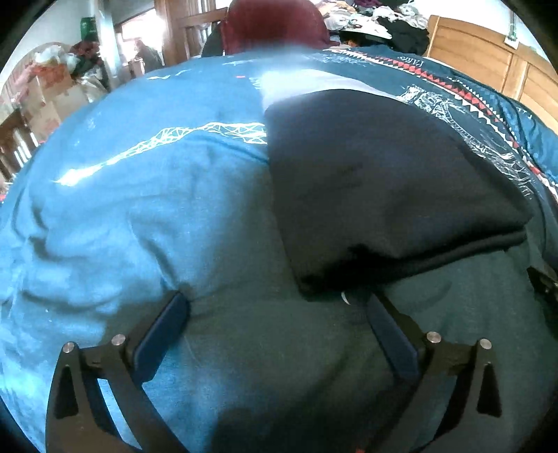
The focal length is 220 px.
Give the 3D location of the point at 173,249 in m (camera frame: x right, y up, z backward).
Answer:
(-0.059, -0.009, -0.112)

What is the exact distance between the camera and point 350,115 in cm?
16.5

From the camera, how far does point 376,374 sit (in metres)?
0.071

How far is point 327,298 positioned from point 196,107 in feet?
0.995

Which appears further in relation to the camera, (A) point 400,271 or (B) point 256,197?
(B) point 256,197

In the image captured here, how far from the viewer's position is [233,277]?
0.329 feet

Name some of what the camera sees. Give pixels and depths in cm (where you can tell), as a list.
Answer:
- large dark navy folded garment (376, 181): 11.4 cm
- dark red cloth (275, 24)
- wide teal-blue bedspread (122, 216): 12.8 cm

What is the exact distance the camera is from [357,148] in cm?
13.4

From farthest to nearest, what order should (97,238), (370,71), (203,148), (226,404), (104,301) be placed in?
(370,71) > (203,148) > (97,238) > (104,301) > (226,404)

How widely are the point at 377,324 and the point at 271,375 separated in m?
0.051

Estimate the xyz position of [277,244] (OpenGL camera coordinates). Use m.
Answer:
(0.000, -0.006, -0.111)

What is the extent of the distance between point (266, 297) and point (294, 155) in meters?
0.100

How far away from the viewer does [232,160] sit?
0.547 feet

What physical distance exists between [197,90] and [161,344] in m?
0.418

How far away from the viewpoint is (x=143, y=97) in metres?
0.350

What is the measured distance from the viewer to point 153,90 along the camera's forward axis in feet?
1.250

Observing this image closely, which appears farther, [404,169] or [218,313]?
[404,169]

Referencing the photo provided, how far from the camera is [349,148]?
0.444 feet
